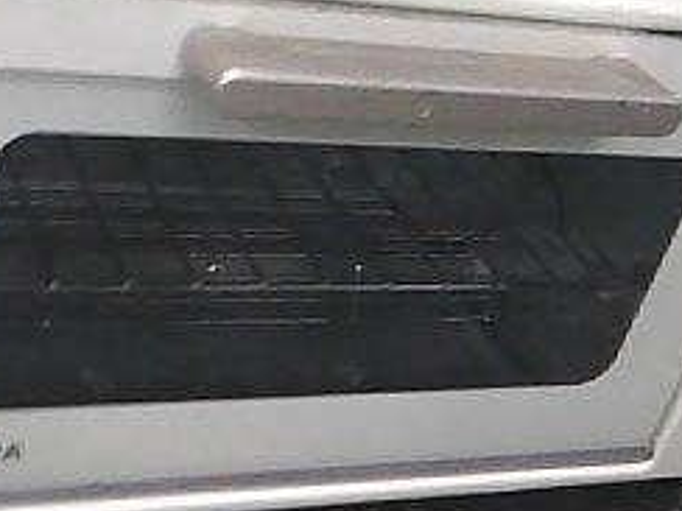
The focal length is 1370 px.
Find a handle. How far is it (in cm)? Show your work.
Position in the image: (429, 82)
Edge pixels: (427, 127), (433, 49)
Size in pixels = √((433 - 427)² + (127 - 49)²) = 78 px
Physical size ≈ 2.1 cm
Distance = focal length × physical size / size in pixels = 1370 × 2.1 / 78 = 36.9 cm
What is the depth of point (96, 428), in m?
0.39
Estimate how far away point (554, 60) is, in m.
0.37
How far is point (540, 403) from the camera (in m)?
0.45
